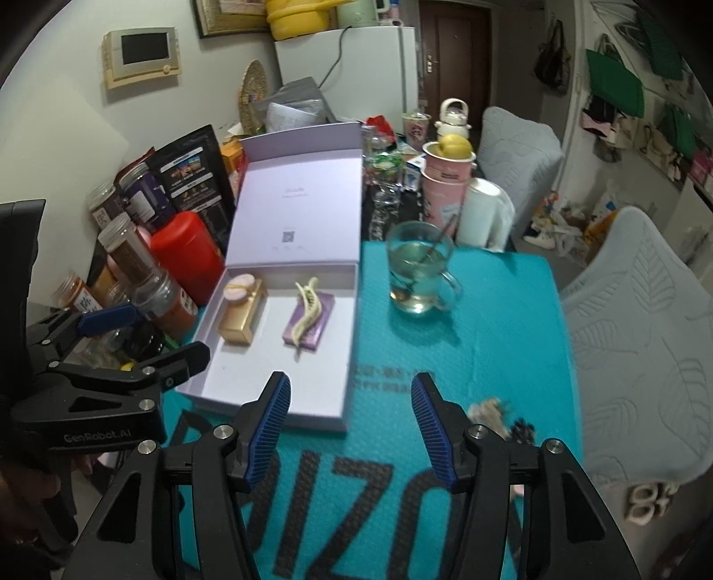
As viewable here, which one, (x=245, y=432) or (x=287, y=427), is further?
(x=287, y=427)

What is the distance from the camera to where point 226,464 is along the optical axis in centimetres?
6.6

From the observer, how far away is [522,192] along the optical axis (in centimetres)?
48.1

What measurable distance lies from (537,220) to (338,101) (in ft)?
5.020

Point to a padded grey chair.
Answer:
(637, 335)

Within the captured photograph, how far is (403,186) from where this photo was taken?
2.014ft

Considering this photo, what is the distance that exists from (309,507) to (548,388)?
0.339m

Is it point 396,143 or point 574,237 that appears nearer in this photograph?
point 396,143

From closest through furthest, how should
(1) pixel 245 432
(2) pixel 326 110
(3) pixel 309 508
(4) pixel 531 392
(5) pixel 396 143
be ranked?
(1) pixel 245 432 < (3) pixel 309 508 < (4) pixel 531 392 < (2) pixel 326 110 < (5) pixel 396 143

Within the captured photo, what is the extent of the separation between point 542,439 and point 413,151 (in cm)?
78.3

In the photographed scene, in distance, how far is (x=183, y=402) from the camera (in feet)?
1.103

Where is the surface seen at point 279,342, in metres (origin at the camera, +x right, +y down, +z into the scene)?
(-0.103, 0.054, 0.384)

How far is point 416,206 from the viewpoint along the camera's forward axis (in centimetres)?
57.7

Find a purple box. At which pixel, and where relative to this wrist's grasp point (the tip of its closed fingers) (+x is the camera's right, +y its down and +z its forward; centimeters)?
(319, 330), offset (-4.5, -0.1, 24.4)

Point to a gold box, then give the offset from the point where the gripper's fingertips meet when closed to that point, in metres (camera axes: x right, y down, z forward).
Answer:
[240, 319], offset (-0.158, -0.015, 0.239)

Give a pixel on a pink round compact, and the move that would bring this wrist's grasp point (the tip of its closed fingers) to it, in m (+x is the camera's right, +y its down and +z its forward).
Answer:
(239,287), offset (-0.168, -0.062, 0.259)

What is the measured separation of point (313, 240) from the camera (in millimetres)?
402

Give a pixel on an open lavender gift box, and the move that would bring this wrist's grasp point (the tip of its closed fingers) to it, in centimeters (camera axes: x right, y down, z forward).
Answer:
[311,393], offset (-5.1, 7.6, 20.4)

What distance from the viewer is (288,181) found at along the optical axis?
0.432 meters

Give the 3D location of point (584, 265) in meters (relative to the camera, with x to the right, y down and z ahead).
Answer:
(1.562, -0.264, 1.331)

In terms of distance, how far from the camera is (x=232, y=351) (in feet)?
1.248

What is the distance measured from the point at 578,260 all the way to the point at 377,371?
1.846 metres

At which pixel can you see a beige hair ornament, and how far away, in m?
[490, 410], 0.239 m
